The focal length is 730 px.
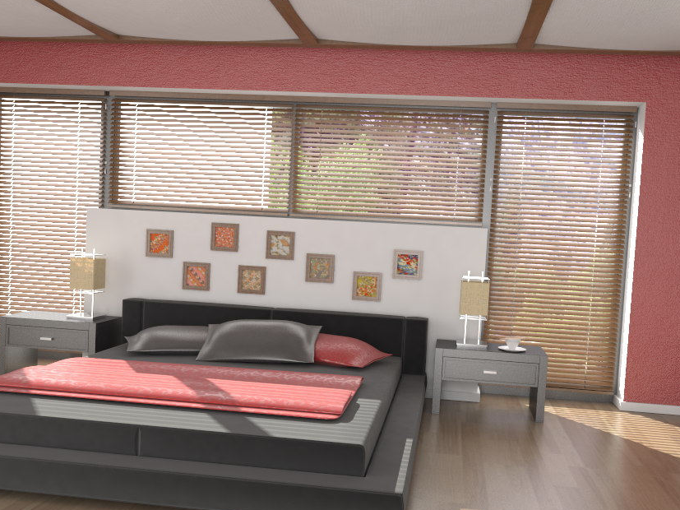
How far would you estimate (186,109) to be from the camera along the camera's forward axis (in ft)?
18.4

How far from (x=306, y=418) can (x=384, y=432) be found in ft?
1.55

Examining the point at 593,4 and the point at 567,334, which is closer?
the point at 593,4

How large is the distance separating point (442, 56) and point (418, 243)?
1305 millimetres

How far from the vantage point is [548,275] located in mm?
5192

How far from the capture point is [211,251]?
5268mm

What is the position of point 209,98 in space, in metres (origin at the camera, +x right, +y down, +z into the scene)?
(-0.97, -1.17, 5.51)

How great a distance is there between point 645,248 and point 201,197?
3.21 meters

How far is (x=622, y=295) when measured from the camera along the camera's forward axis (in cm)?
513

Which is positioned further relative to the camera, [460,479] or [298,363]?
[298,363]

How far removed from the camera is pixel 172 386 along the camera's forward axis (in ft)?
11.3

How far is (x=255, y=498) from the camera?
8.89 ft

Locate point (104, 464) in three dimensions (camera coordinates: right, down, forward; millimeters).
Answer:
(-908, 809, 2819)

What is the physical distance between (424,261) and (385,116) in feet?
3.76

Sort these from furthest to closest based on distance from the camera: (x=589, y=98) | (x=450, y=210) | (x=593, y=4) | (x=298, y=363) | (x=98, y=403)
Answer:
(x=450, y=210) > (x=589, y=98) > (x=298, y=363) > (x=593, y=4) > (x=98, y=403)

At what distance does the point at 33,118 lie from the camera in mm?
5764

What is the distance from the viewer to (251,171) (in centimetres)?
549

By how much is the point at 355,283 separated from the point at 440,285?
23.2 inches

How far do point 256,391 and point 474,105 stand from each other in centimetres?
282

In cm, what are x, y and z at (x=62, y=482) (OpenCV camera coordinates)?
(-107, 88, 283)

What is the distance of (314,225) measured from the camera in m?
5.14

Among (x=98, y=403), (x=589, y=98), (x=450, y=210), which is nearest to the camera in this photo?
(x=98, y=403)

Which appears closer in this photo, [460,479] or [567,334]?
[460,479]
